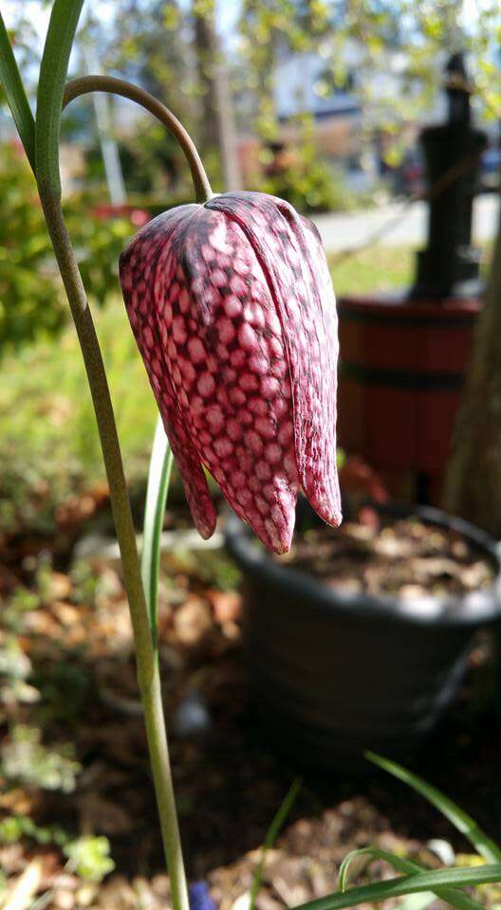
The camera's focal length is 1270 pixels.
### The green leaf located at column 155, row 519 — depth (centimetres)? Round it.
17 cm

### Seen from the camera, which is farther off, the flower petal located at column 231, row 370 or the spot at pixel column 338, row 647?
The spot at pixel column 338, row 647

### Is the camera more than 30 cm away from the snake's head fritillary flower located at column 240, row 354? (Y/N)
N

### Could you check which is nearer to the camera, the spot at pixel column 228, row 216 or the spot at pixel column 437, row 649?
The spot at pixel column 228, row 216

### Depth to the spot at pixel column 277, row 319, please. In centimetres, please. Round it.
14 cm

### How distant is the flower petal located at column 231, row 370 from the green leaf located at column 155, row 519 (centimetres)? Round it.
3 cm

